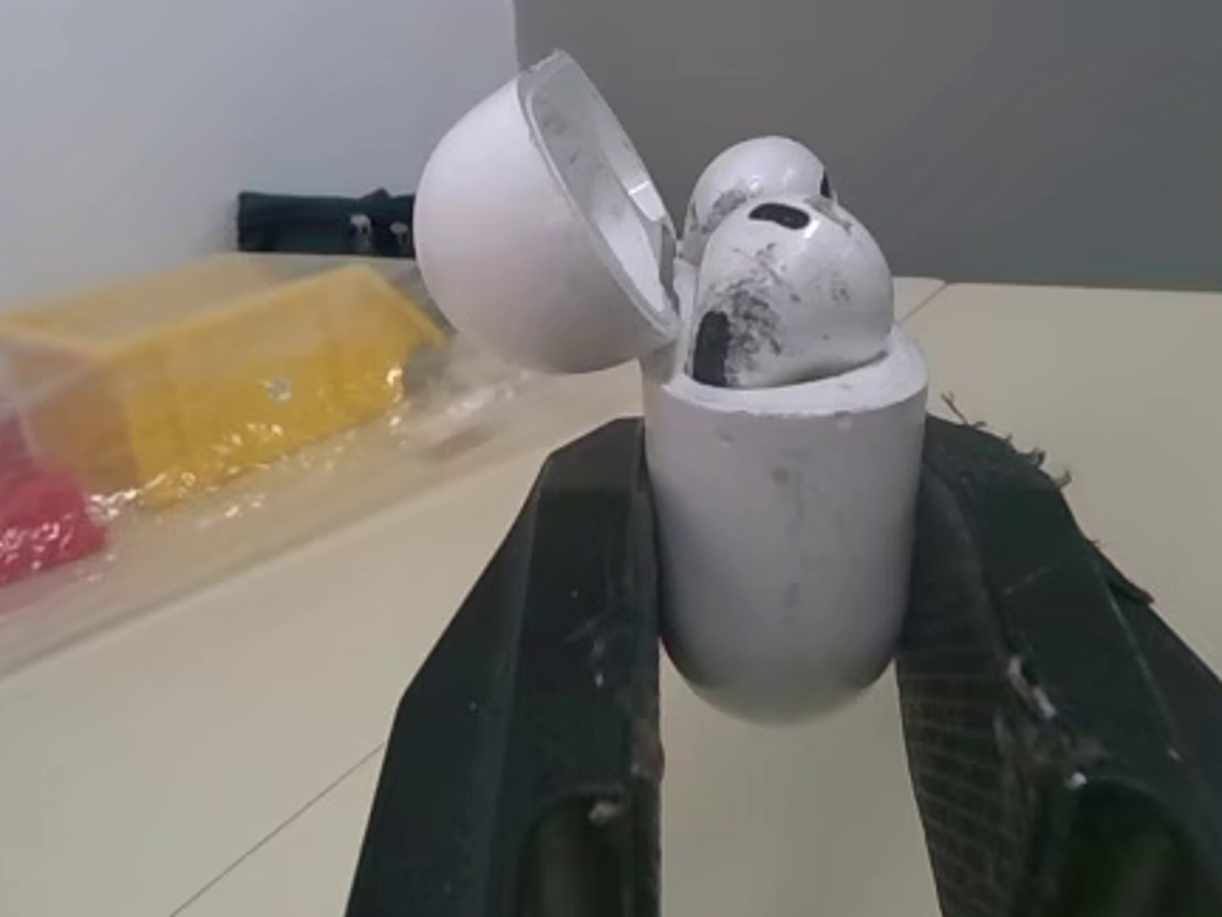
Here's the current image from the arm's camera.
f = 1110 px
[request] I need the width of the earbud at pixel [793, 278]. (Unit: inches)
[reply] approximately 0.5 inches
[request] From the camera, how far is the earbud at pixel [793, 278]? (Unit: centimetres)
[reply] approximately 7.5 centimetres
